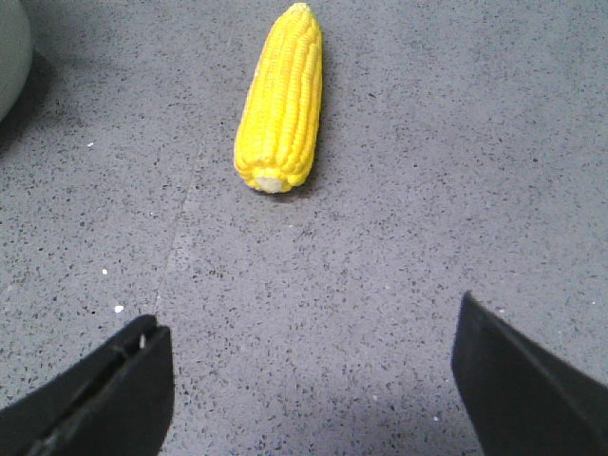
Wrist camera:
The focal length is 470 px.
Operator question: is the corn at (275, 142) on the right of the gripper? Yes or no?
no
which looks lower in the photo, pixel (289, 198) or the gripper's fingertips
The gripper's fingertips.
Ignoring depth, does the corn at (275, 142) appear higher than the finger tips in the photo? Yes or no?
Yes.
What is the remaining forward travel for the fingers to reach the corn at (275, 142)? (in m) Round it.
About 0.18 m.
